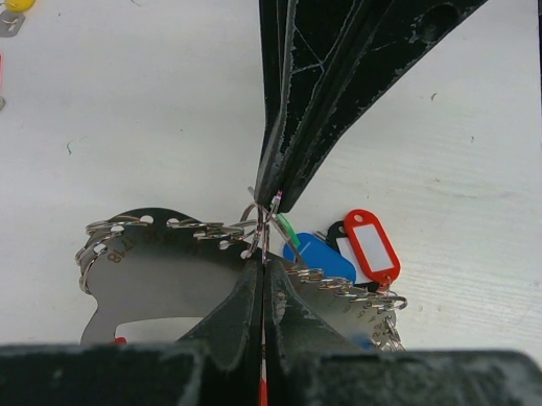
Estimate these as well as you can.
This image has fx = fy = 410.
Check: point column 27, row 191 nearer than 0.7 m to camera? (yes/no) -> yes
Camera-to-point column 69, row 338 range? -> 0.225 m
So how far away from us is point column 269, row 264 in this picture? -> 0.135 m
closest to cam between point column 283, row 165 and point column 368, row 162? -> point column 283, row 165
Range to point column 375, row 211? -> 0.247 m
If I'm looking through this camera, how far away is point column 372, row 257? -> 0.228 m
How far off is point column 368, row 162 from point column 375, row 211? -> 0.034 m
